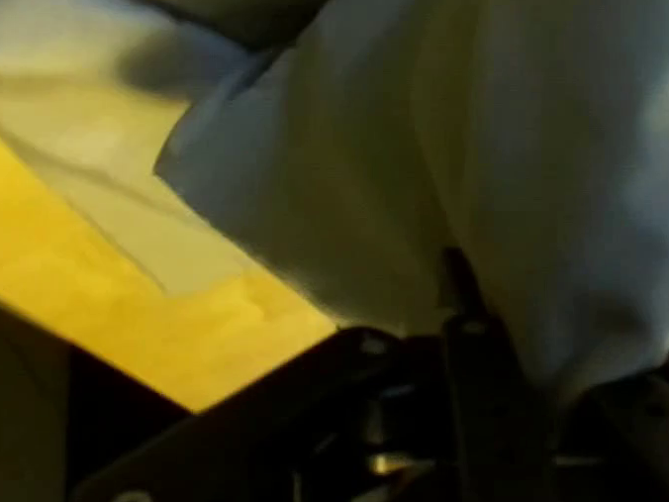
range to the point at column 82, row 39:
0.264 m.
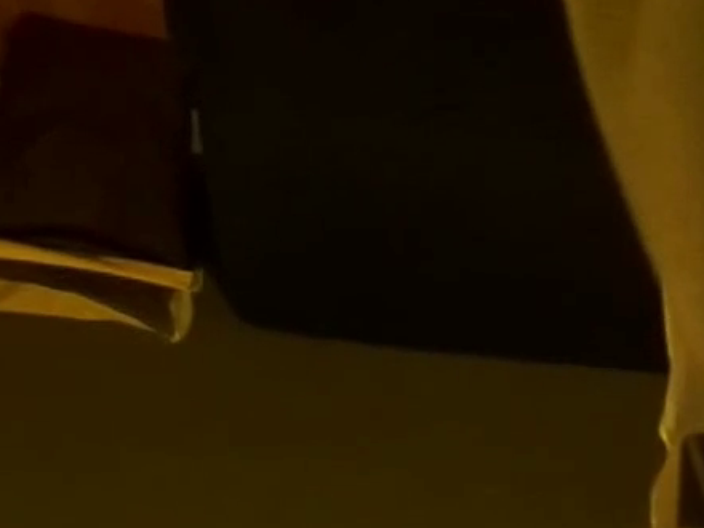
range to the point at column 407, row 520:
2.540 m.
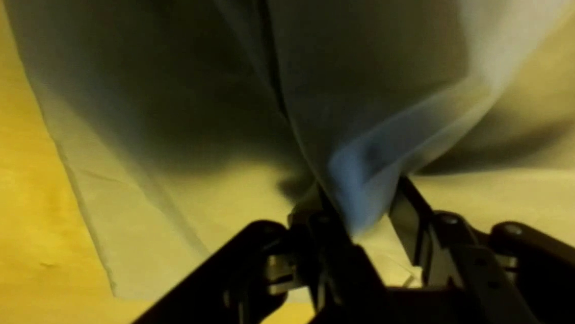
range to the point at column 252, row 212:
0.180 m.
